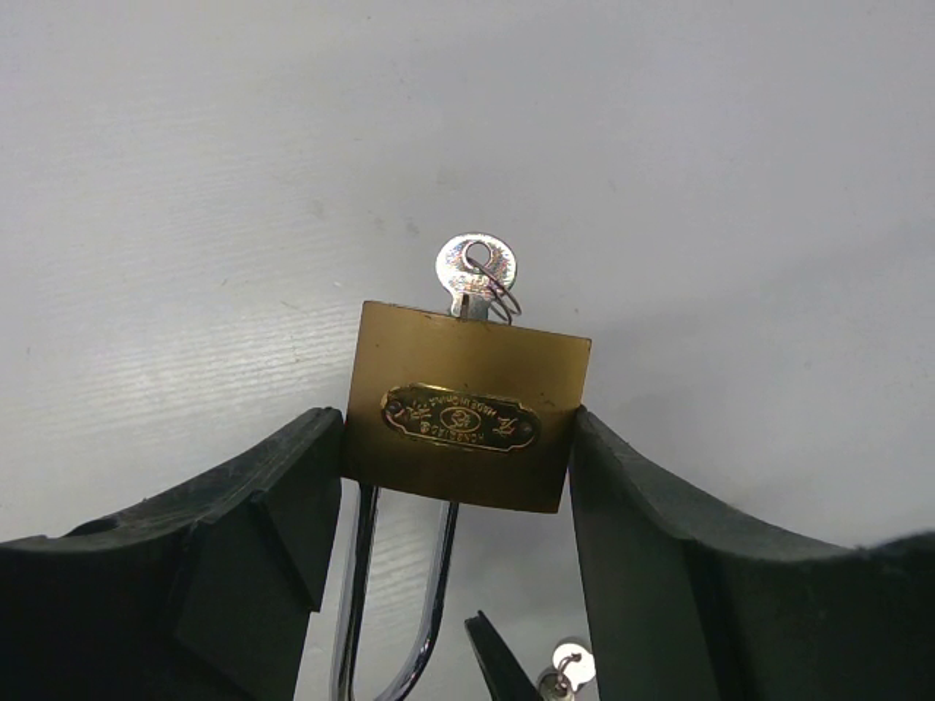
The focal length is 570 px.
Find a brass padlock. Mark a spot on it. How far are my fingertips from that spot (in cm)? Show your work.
Where the fingertips would meet: pixel (456, 418), depth ≈ 15.0 cm
Brass padlock: pixel (462, 405), depth ≈ 13.5 cm
Forward = object depth - fingertip depth = 13.5 - 15.0 = -1.5 cm
Right of the fingertips ≈ 0.2 cm
Down from the fingertips ≈ -0.5 cm
Straight-line distance = sqrt(forward^2 + right^2 + down^2) = sqrt((-1.5)^2 + 0.2^2 + (-0.5)^2) = 1.6 cm
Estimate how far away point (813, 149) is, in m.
0.333
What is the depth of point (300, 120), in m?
0.276
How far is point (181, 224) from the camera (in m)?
0.264
